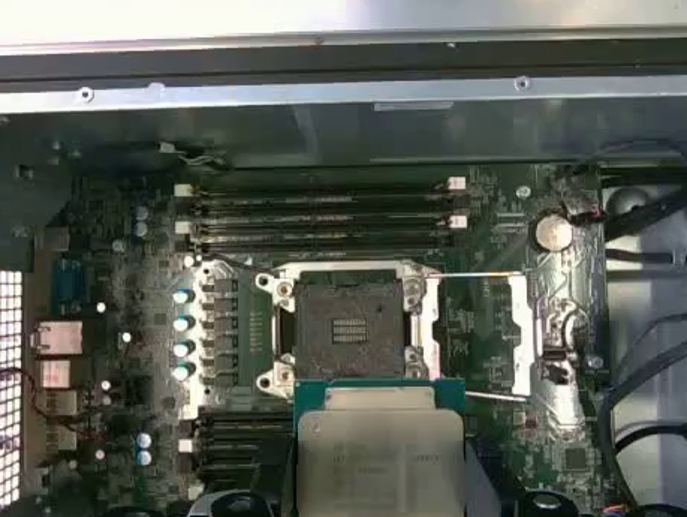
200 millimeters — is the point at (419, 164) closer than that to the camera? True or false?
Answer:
False
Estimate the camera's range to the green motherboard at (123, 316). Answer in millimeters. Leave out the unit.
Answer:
332
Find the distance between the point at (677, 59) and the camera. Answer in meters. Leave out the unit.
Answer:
0.182
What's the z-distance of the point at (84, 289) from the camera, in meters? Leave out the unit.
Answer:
0.332
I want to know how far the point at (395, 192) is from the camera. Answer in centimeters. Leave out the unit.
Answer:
33.0
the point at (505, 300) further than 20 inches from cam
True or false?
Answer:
False
